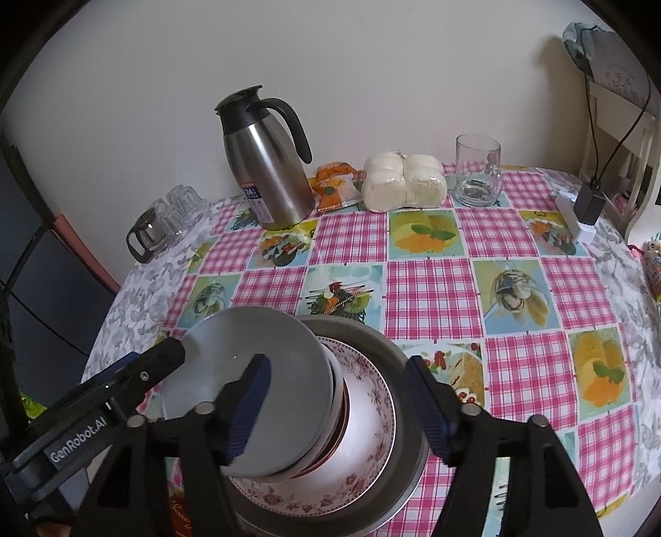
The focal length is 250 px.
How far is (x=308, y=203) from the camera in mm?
479

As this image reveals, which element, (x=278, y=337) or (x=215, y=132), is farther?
(x=215, y=132)

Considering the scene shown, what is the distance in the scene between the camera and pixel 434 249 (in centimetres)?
35.2

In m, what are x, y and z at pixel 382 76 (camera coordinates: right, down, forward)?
(0.097, -0.440, 0.375)

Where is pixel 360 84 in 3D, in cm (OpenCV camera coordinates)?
(5.2, -43.0, 39.7)

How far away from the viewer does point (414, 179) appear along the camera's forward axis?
1.208ft

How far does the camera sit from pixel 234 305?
392 mm

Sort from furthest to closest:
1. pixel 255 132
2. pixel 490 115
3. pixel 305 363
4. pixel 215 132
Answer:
pixel 215 132 → pixel 490 115 → pixel 255 132 → pixel 305 363

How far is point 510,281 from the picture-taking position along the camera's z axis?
0.943ft

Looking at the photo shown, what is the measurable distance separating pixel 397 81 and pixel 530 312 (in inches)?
19.34

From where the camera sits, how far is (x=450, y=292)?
30.6 centimetres

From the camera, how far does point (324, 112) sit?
458mm

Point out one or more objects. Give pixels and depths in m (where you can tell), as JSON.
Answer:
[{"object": "orange packet", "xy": [337, 184], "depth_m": 0.449}, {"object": "glass mug", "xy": [476, 176]}, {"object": "steel thermos jug", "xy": [264, 165], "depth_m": 0.381}, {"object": "grey metal bowl", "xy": [281, 343], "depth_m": 0.165}, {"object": "floral plate", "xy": [364, 425], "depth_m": 0.208}, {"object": "charger", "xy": [586, 206]}]

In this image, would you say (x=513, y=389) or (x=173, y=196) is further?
(x=173, y=196)

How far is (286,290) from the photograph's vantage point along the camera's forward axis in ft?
1.250

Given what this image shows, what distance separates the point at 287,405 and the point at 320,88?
0.569 metres

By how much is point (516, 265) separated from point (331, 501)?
36.6cm

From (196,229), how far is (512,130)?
830 millimetres
